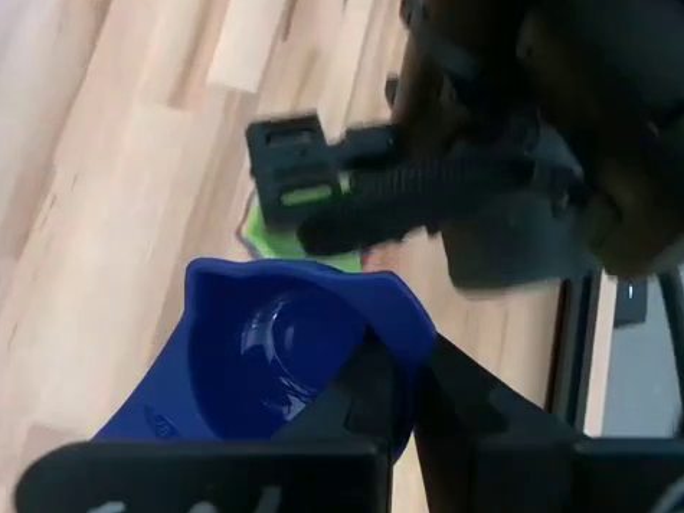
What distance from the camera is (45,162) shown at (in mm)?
355

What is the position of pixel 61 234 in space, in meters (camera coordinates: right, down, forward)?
(-0.203, -0.016, 0.344)

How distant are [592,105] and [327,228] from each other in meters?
0.074

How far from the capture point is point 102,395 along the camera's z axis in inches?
12.69

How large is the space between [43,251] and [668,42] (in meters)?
0.378

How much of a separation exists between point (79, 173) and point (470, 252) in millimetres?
306

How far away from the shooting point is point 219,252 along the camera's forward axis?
0.341 m

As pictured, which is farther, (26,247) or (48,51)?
(48,51)

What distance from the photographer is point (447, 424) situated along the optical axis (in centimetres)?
7.2

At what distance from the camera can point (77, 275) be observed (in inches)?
13.32

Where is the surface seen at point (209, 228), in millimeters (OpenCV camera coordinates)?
(-96, -20, 345)

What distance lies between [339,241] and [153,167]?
0.266 metres

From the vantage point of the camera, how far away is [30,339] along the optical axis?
33.0 centimetres

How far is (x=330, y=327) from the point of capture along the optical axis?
0.362ft

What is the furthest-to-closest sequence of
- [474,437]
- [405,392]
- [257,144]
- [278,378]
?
[257,144] > [278,378] > [405,392] > [474,437]

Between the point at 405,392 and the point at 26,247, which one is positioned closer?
the point at 405,392

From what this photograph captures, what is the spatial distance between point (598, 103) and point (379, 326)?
65 millimetres

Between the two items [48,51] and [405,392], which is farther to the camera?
[48,51]

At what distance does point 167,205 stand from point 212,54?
4.99 inches

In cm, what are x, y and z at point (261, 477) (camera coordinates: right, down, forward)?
(-0.6, 1.7, 3.6)

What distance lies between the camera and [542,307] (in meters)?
0.332

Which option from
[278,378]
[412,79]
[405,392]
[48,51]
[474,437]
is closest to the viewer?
[474,437]

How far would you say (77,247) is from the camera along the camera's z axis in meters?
0.342
